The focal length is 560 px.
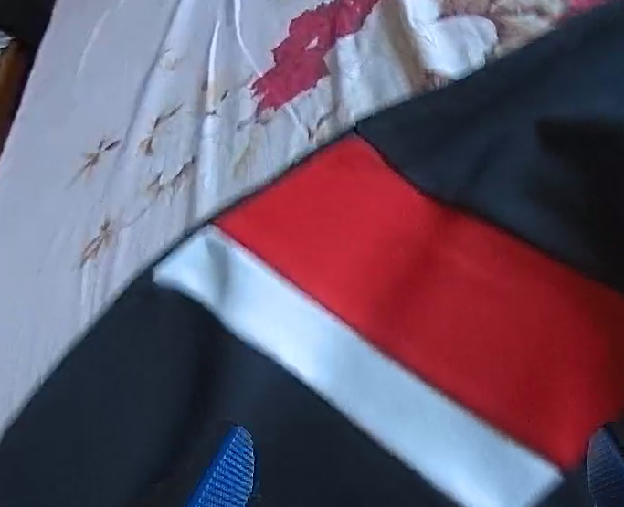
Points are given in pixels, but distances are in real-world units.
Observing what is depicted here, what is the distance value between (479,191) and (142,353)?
204 mm

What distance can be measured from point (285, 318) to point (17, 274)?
34.7cm

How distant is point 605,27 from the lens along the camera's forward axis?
0.247 metres

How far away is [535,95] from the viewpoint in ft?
0.833

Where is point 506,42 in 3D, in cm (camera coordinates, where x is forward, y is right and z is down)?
(30.0, 10.9, -12.6)

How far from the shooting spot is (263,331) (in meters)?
0.276

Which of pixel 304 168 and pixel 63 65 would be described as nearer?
pixel 304 168

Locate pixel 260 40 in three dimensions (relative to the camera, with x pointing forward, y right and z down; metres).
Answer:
(0.444, -0.047, -0.175)

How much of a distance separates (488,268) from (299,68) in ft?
0.745

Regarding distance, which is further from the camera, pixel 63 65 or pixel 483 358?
pixel 63 65

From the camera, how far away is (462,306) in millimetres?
229

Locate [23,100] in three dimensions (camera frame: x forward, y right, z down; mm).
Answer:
(754, -446, -230)

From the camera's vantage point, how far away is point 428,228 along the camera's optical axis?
253 mm

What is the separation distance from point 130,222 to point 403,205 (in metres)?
0.232

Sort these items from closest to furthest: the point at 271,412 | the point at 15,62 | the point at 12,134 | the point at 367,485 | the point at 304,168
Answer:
the point at 367,485 → the point at 271,412 → the point at 304,168 → the point at 12,134 → the point at 15,62

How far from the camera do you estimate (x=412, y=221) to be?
0.851ft

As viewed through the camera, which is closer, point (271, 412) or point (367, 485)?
point (367, 485)

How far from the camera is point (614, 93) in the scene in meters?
0.224

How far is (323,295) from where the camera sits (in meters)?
0.268

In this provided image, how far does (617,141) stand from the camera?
0.210 m

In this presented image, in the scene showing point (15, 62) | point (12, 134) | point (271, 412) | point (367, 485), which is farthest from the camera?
point (15, 62)

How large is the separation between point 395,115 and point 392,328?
0.117 metres

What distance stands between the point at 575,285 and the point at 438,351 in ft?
0.206
